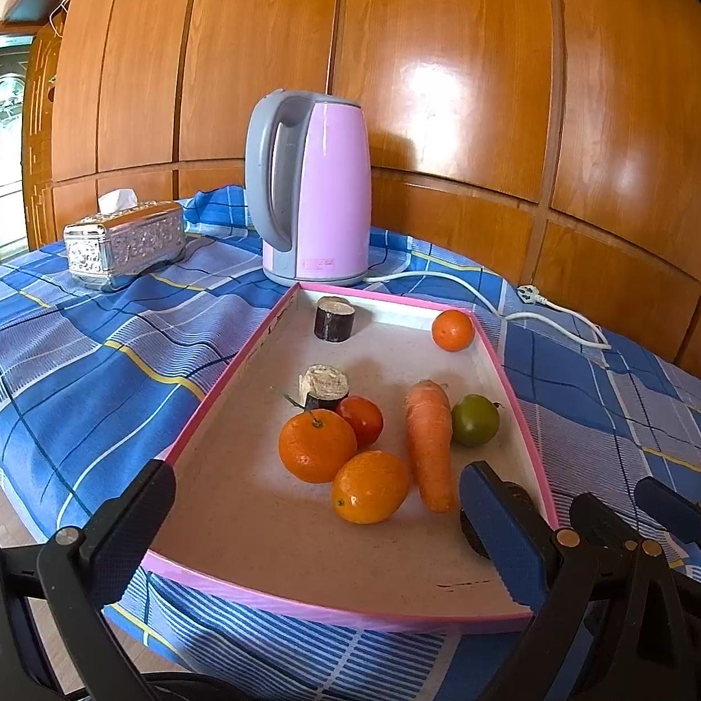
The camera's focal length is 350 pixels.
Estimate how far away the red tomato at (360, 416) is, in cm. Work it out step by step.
Actual size ≈ 3.0 cm
Edge pixels: (349, 396), (375, 440)
Apparent size = sqrt((375 - 349)^2 + (440 - 396)^2) = 51 px
Distance from the camera = focal length * actual size / apparent size = 350 * 3.0 / 51 = 20.6 cm
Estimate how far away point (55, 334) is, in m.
0.292
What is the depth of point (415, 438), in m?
0.187
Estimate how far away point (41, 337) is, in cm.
28.2
